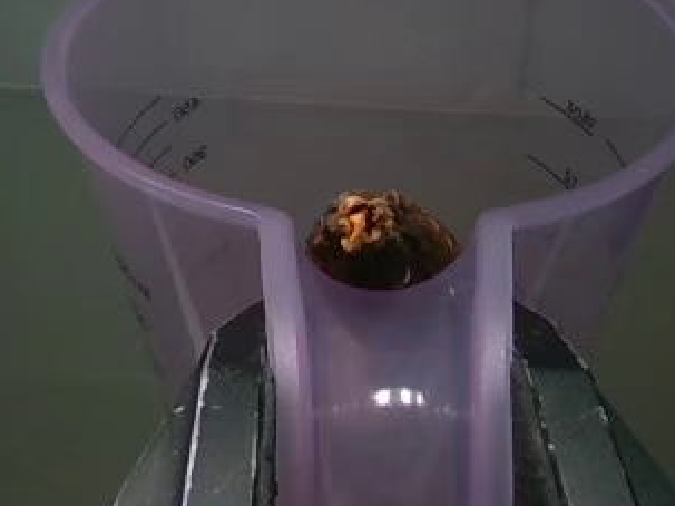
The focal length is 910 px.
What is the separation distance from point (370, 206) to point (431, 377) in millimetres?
28

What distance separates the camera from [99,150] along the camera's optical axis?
0.103 metres

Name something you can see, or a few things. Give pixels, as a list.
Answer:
- translucent purple measuring jug (375,152)

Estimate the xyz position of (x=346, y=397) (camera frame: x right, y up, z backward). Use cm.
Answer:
(0.1, -1.4, -8.9)

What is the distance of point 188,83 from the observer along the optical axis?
15.3 centimetres

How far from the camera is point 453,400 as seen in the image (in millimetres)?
88

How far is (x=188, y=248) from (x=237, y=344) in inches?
0.83

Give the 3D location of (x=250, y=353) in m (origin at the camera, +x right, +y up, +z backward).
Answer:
(-0.008, -0.009, -0.083)

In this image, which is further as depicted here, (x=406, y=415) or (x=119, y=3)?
(x=119, y=3)

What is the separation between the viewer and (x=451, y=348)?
0.304ft

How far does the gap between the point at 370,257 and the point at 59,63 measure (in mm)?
50

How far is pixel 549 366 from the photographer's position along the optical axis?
0.083 m

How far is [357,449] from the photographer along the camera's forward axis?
0.289ft

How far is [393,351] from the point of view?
0.093 meters

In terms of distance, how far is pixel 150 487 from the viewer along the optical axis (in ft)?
0.244
